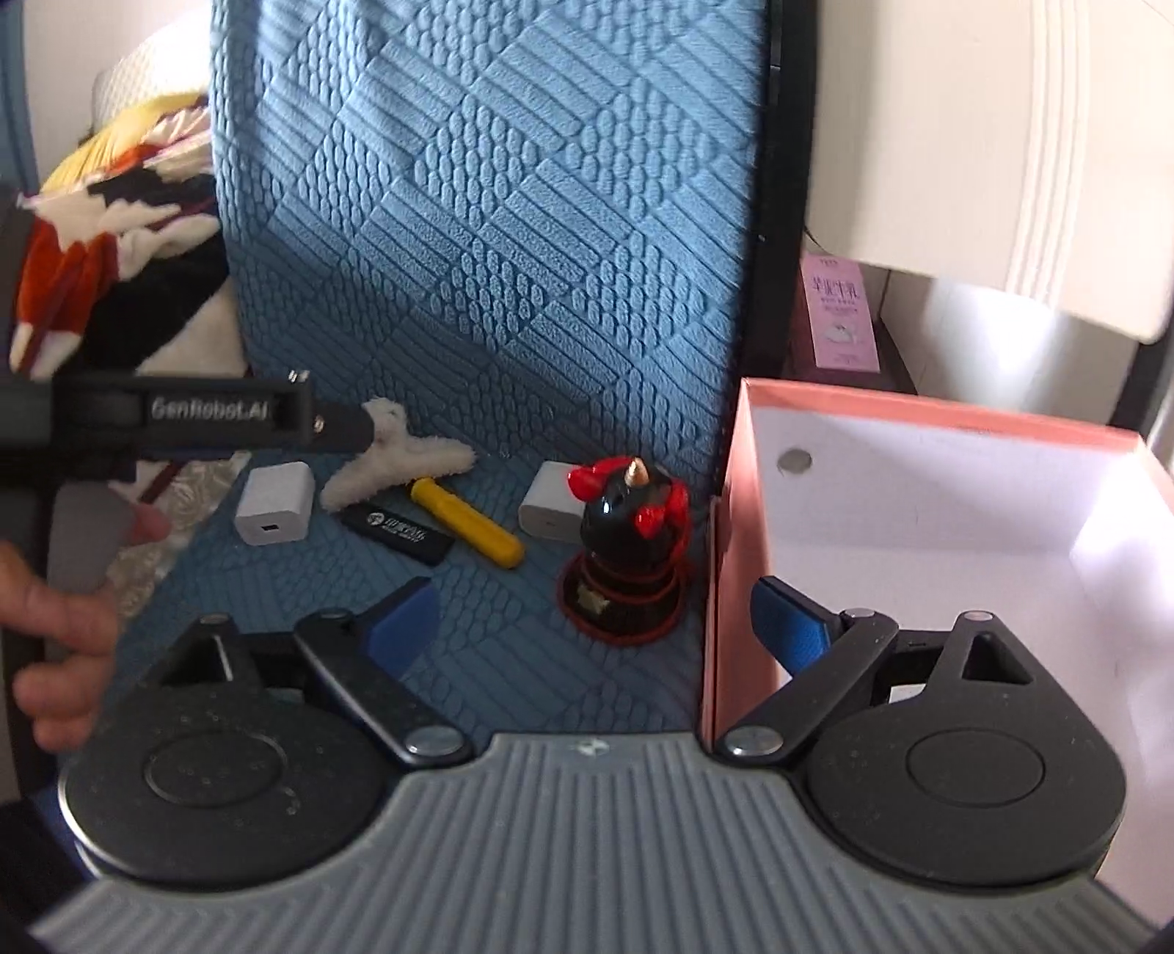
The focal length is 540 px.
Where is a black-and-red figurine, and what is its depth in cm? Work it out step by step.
Location: (621, 591)
Edge pixels: (584, 547), (685, 555)
Span in pixels = √((685 - 584)² + (555 - 547)²) = 101 px
Actual span ≈ 5.1 cm
Depth = focal length · actual span / span in pixels = 540 · 5.1 / 101 = 27.3 cm
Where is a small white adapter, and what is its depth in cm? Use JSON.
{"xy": [275, 505], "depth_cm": 32.2}
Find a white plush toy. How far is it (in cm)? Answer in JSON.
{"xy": [397, 459], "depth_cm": 34.5}
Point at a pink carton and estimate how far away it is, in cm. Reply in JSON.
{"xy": [837, 316], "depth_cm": 110.1}
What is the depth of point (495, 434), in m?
0.37
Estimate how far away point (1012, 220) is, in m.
0.21
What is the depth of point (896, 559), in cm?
31.3
